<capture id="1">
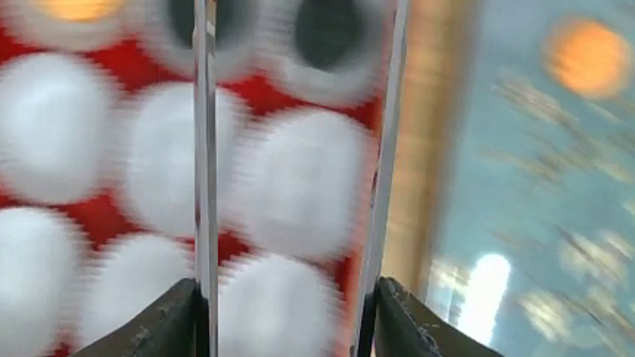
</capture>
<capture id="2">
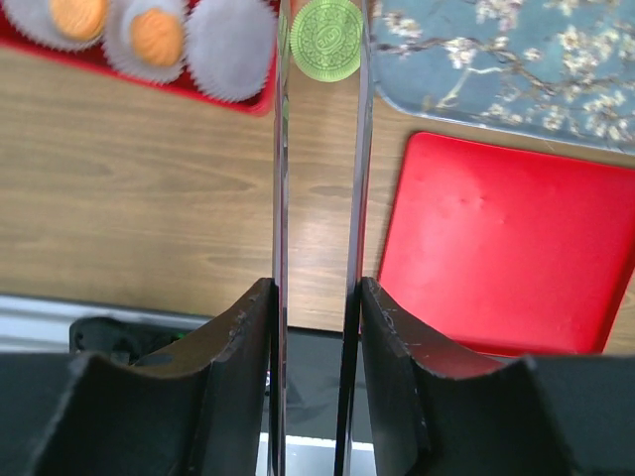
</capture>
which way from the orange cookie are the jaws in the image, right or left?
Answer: Right.
